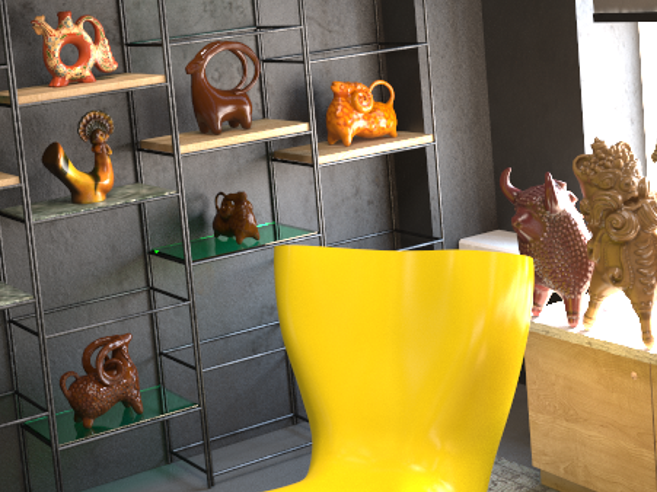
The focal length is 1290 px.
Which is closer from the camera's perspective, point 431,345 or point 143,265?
point 431,345

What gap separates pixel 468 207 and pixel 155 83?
1379 millimetres

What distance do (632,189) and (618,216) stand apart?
76 millimetres

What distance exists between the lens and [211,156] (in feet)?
13.9

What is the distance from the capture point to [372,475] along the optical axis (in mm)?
3119

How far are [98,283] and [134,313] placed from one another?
17 centimetres

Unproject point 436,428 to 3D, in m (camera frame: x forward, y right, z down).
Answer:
(3.11, 0.25, 0.42)

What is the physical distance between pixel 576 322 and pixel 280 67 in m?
1.34

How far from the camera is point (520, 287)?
3.11 metres

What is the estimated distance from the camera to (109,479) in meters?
4.17

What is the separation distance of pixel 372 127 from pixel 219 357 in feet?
3.03

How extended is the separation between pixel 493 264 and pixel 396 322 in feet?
0.95

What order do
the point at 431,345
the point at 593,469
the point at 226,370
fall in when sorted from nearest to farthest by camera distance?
the point at 431,345, the point at 593,469, the point at 226,370

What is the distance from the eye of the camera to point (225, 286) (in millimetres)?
4324

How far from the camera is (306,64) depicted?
4064mm

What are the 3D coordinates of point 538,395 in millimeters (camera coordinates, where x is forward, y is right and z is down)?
(3840, 591, 420)

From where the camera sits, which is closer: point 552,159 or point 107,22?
point 107,22

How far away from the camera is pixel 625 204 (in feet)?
11.2

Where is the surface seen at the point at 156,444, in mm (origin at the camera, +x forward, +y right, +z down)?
(4254, -564, 649)

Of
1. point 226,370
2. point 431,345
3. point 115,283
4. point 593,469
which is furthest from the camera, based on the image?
point 226,370

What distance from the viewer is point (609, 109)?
4369 millimetres

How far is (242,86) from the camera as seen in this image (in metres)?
4.25

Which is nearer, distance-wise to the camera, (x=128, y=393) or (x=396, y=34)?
(x=128, y=393)
